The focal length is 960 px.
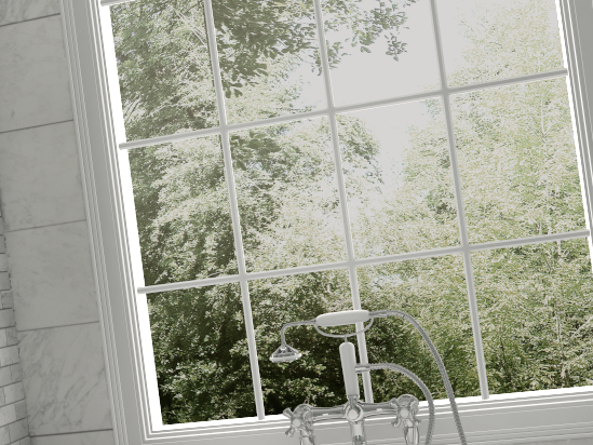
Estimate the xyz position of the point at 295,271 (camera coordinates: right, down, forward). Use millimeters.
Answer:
(-5, 169, 3275)

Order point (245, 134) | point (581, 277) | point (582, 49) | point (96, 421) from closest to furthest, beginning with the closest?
point (582, 49)
point (96, 421)
point (581, 277)
point (245, 134)

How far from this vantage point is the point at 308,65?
8450mm

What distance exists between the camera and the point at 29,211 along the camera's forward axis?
11.3 ft

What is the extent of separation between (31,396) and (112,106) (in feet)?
3.59

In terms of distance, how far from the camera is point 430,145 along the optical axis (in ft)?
27.0

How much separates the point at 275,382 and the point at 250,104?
2.49 metres

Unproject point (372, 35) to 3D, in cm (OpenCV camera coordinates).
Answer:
(65, -161, 835)

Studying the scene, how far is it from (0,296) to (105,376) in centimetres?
47

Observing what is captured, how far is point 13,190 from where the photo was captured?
3.45 m

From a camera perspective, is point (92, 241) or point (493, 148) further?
point (493, 148)

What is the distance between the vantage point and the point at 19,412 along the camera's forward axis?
133 inches

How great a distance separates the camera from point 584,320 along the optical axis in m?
7.97

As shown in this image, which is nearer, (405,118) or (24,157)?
(24,157)

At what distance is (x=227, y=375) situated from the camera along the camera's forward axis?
8.55m

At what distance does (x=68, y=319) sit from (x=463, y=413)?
1419 mm

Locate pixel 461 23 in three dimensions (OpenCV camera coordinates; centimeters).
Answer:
(139, -168, 820)

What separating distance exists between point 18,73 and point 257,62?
5.20 meters

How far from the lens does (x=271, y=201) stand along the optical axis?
8495 mm

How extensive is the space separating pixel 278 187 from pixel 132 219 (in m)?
5.08

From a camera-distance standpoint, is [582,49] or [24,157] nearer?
[582,49]

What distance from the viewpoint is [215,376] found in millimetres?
8568

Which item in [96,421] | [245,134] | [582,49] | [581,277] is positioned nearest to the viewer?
[582,49]
